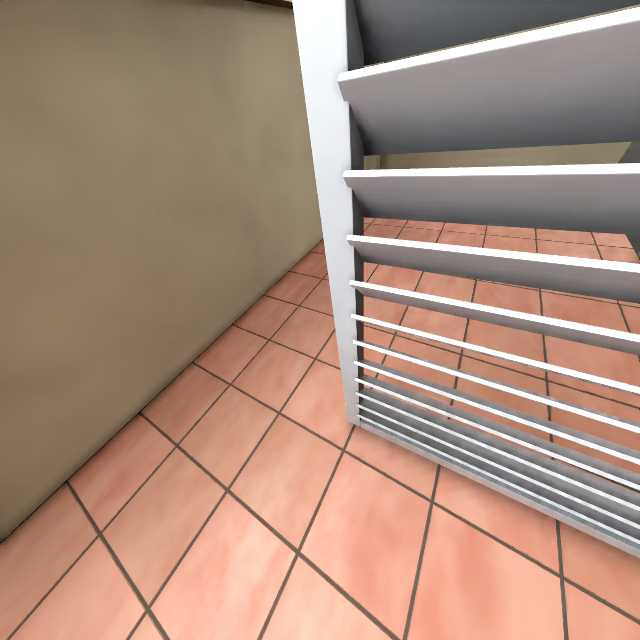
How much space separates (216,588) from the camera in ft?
1.376

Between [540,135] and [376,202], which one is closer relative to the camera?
[540,135]

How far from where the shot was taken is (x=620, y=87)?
4.25 inches

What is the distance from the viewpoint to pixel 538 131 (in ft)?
0.450

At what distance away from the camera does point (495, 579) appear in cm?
38.3

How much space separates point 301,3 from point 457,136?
4.78 inches

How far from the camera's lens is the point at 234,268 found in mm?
859

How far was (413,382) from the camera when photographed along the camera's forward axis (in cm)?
32.3

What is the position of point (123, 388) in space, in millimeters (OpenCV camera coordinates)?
(-556, 194, 644)

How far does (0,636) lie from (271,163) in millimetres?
1324

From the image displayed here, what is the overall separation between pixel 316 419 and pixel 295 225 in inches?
34.57

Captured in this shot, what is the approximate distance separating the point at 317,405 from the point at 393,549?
1.046 ft

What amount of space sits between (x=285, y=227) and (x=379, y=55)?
94.4cm

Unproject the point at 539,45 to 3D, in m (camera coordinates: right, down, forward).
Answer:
(0.098, -0.123, 0.102)

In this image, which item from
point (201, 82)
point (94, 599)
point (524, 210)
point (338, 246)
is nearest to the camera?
point (524, 210)

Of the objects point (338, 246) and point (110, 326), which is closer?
point (338, 246)

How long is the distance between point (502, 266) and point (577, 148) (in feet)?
6.208

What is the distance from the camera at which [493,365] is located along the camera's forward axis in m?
0.649

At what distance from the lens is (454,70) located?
119 mm

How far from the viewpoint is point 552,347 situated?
662mm

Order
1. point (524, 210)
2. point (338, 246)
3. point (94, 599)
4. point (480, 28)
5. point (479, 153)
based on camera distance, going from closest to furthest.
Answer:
point (480, 28) < point (524, 210) < point (338, 246) < point (94, 599) < point (479, 153)

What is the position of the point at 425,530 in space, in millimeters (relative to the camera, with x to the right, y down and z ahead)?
(202, 404, 436)

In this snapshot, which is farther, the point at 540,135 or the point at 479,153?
the point at 479,153
